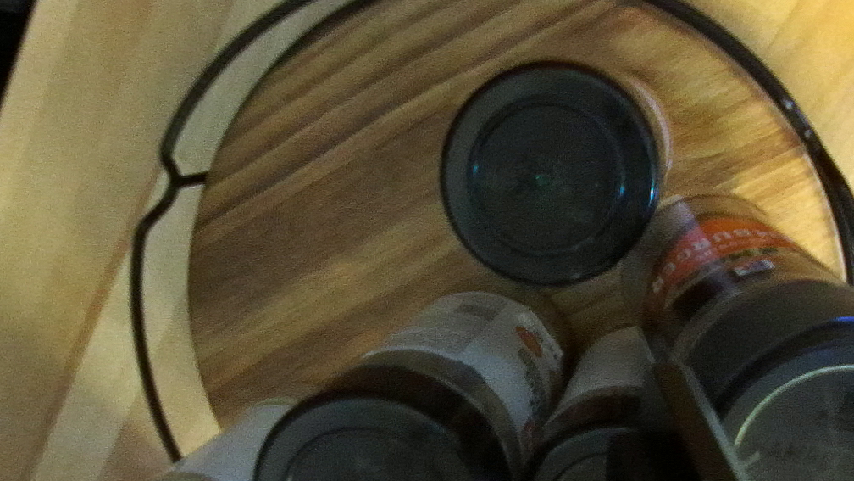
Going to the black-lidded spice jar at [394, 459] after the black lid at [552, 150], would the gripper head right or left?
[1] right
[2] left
[2] left
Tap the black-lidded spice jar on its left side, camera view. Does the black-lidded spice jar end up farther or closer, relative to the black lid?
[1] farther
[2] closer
[2] closer
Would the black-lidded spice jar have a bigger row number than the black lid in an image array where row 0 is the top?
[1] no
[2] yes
[2] yes
